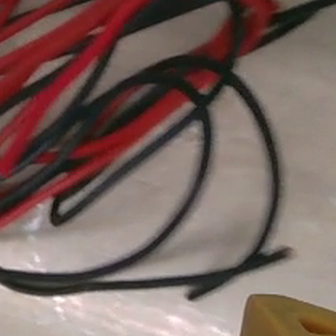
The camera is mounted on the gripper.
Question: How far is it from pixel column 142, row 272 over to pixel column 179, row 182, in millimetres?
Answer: ~32 mm

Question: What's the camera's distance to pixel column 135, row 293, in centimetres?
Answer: 20.9 cm.

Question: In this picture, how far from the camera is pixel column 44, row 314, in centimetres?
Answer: Close to 21.7 cm.

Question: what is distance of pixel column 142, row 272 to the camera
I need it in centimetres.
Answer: Maybe 20.7 cm.

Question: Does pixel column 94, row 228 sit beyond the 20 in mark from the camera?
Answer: no

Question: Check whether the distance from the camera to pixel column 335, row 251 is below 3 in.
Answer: no

